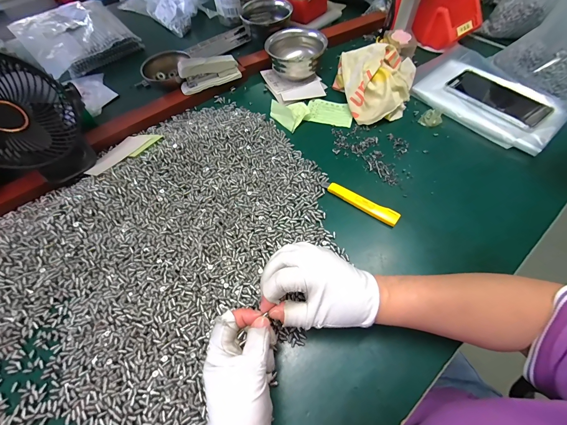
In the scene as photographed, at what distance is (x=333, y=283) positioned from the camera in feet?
0.813

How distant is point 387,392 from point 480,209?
0.297 m

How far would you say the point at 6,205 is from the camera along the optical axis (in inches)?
16.95

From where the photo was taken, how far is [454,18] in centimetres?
58.8

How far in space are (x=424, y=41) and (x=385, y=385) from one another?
67.3 cm

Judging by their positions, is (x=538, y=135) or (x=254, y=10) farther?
(x=254, y=10)

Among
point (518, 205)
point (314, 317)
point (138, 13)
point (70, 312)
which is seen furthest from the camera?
point (138, 13)

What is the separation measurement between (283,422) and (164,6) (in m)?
0.965

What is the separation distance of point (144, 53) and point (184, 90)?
0.283m

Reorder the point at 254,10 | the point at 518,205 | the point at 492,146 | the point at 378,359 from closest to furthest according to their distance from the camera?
the point at 378,359, the point at 518,205, the point at 492,146, the point at 254,10

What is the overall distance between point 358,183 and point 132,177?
0.364m

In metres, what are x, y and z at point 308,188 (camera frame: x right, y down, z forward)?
(0.040, -0.038, 0.419)

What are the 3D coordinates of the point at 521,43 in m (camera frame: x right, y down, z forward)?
(0.435, -0.308, 0.471)

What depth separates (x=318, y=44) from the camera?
0.547 meters

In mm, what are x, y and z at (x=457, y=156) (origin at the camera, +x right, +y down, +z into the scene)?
(295, -95, 439)

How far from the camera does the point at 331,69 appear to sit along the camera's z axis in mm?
584

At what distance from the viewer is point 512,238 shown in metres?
0.368

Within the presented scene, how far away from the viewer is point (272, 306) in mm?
253

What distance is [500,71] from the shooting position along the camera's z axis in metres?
0.505

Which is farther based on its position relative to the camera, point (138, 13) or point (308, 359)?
point (138, 13)

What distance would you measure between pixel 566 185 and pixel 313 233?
1.377 feet

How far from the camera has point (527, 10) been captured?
0.526 meters

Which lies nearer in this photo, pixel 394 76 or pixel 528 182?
pixel 528 182
